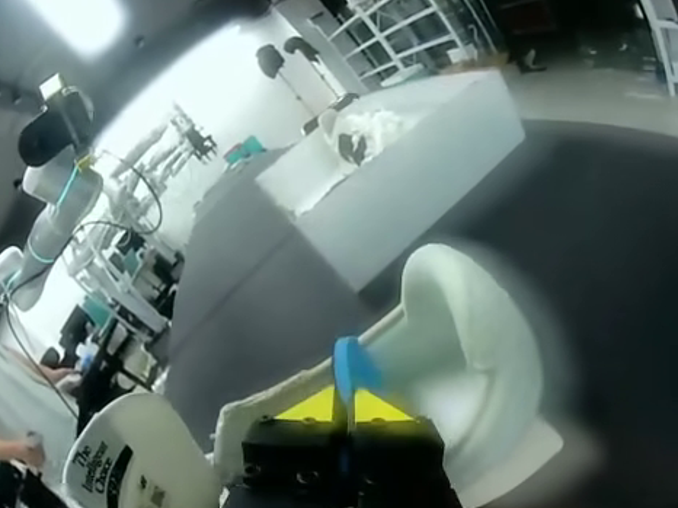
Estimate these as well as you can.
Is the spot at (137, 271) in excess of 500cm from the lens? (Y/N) N
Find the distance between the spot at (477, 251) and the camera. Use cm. 24.2cm
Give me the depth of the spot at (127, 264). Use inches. 115.9in
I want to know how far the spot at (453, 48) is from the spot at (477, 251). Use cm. 340.2cm
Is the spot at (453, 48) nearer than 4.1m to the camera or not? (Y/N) Y
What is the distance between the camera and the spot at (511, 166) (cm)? 29.4cm
